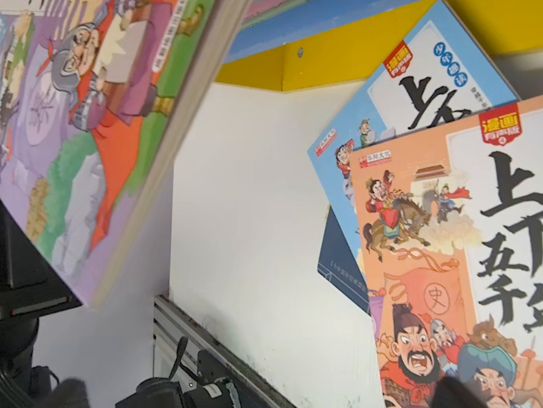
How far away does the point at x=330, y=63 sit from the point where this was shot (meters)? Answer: Around 0.409 meters.
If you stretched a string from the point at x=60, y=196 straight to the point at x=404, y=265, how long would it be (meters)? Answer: I get 0.256 meters.
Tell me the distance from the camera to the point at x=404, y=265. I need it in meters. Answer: Maybe 0.328 meters.
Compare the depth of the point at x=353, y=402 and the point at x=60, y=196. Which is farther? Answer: The point at x=353, y=402 lies farther out.
